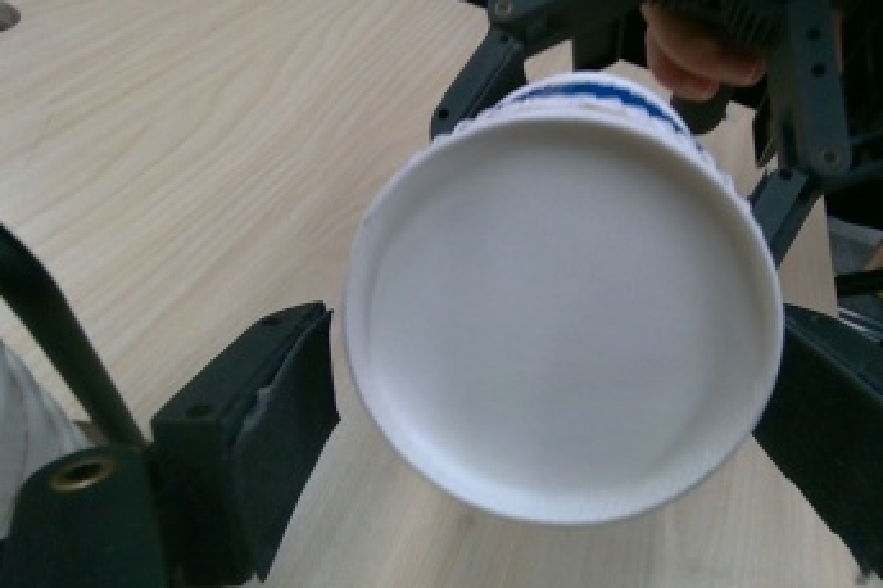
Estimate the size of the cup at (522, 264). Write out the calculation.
True size ~ 5.9 cm
Endpoints: (429, 147), (696, 482)
Size in pixels = sqrt((696 - 429)**2 + (482 - 147)**2) = 428 px
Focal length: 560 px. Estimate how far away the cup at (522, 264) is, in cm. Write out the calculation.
Depth = focal length * true size / size in pixels = 560 * 5.9 / 428 = 7.7 cm
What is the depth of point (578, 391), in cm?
8.0
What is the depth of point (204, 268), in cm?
23.9
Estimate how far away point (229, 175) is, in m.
0.28
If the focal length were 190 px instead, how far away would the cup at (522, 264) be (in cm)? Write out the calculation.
Depth = focal length * true size / size in pixels = 190 * 5.9 / 428 = 2.6 cm
